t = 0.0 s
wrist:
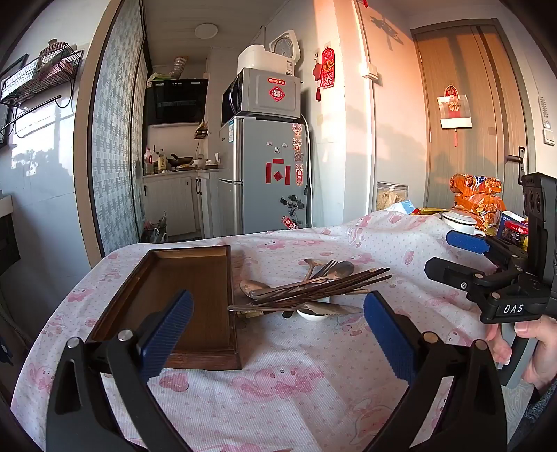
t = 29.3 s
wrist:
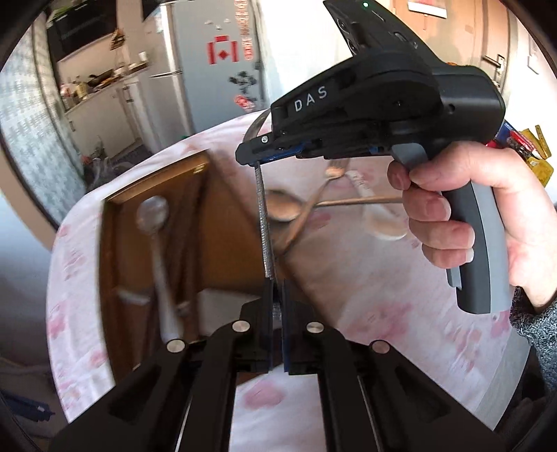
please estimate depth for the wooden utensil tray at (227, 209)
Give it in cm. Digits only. 22.6
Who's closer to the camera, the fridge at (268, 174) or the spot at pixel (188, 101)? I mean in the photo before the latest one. fridge at (268, 174)
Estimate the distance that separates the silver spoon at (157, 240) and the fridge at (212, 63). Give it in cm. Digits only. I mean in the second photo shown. 78.8
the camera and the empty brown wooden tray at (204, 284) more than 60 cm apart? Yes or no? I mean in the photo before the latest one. no
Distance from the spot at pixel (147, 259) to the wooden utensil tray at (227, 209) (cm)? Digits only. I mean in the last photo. 10.3
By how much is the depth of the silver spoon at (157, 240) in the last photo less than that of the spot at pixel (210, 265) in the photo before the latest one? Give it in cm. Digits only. 16.8
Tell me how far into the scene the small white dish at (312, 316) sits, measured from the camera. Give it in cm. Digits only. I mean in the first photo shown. 22.7
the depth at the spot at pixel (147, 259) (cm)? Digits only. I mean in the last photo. 19.3
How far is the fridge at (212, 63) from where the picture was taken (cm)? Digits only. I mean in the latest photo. 61.6
